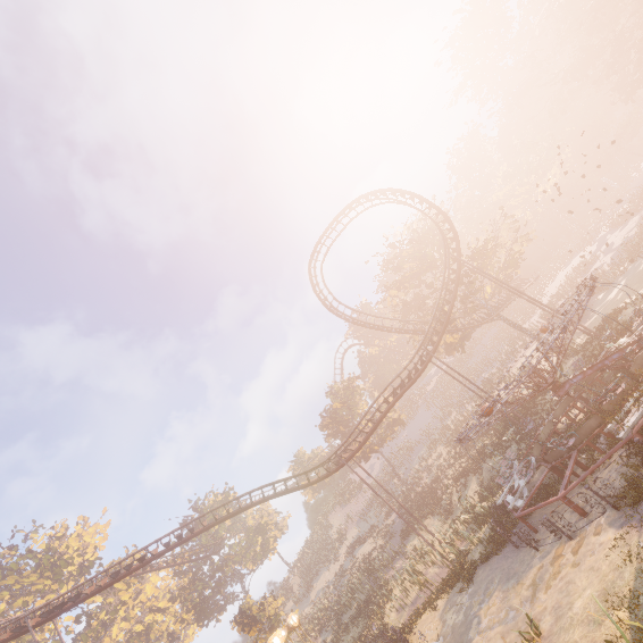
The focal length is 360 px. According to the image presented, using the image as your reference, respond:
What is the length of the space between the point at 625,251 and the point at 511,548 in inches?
1487

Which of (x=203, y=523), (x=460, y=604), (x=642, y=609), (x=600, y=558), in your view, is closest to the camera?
(x=642, y=609)

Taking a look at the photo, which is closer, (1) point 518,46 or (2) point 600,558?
(2) point 600,558

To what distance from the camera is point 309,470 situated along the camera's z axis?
89.5 ft

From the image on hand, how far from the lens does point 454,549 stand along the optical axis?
22.3m

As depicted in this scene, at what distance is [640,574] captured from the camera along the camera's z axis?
318 inches

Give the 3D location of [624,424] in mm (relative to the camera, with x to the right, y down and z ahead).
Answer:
(9755, 3329, 12077)

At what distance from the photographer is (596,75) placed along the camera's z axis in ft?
184

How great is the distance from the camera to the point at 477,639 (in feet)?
41.7

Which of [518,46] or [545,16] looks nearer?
[545,16]

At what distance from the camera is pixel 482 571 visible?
1682 cm

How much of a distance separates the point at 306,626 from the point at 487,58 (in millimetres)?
87737

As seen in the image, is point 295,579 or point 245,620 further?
point 295,579

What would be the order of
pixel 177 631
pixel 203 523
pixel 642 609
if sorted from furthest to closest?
pixel 177 631, pixel 203 523, pixel 642 609

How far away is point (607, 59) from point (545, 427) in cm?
6039

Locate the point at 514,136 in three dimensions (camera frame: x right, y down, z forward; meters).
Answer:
(33.45, -32.14, 64.84)

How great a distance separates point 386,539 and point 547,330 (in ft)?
100

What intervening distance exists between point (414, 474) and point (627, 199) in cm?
5051

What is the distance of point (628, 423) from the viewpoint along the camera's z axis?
11681mm

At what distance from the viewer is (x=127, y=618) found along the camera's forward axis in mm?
47575

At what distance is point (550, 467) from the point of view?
15.7 m

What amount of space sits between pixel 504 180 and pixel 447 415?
1500 inches

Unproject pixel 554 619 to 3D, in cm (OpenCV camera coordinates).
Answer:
(605, 775, 962)
